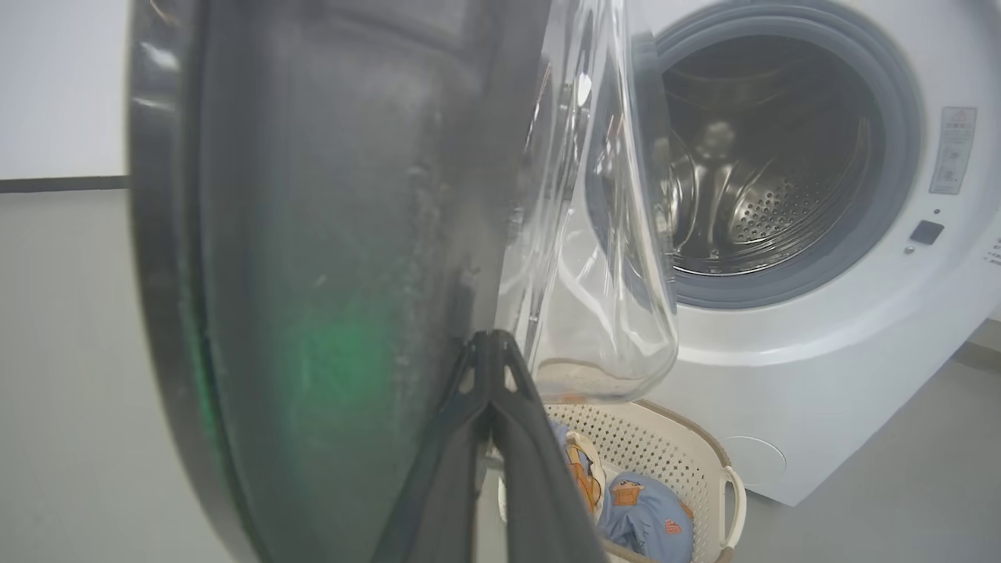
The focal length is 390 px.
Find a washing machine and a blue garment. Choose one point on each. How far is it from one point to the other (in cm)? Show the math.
Washing machine: pixel (832, 194), depth ≈ 39.4 cm
Blue garment: pixel (644, 522), depth ≈ 48.5 cm
Gap in the image plane ≈ 43.5 cm
Depth gap = 48.5 − 39.4 = 9.1 cm
Distance = √(gap in the image plane² + depth gap²) = √(43.5² + 9.1²) = 44.4 cm
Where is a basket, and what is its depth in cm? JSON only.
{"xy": [654, 444], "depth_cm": 57.3}
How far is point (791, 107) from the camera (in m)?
0.380
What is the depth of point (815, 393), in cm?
46.9
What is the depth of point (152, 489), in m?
0.501
